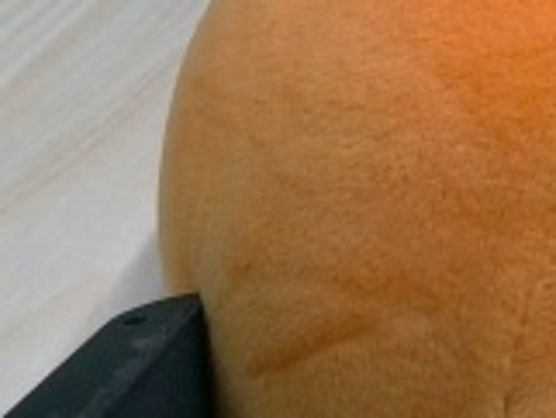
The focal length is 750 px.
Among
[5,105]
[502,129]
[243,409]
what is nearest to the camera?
[502,129]

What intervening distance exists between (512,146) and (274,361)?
1.32 inches

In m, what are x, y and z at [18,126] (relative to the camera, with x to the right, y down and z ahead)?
(-0.060, -0.019, 0.197)

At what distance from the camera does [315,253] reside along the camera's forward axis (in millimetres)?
73

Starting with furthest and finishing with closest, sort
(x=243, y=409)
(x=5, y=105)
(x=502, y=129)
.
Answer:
(x=5, y=105) > (x=243, y=409) > (x=502, y=129)

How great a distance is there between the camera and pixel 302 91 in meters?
0.075

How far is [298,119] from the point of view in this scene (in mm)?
75

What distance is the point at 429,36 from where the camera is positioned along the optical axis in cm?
6.7

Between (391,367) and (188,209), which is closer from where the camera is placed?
(391,367)

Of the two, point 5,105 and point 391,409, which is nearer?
point 391,409

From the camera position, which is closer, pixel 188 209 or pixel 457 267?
pixel 457 267

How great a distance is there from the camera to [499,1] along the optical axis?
0.064m

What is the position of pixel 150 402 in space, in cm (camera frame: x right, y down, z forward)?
(-1.2, 1.9, 7.7)

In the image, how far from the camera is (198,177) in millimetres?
86

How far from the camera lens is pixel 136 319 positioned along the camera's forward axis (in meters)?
0.088

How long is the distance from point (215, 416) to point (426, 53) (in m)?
0.051

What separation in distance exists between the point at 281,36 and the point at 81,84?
0.452ft

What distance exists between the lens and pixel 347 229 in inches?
2.78

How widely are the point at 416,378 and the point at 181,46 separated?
165mm

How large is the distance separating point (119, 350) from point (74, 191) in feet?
0.350

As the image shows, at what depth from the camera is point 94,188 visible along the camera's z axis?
0.182 metres

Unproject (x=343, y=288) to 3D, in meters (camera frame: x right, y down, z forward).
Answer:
(0.006, 0.008, 0.071)
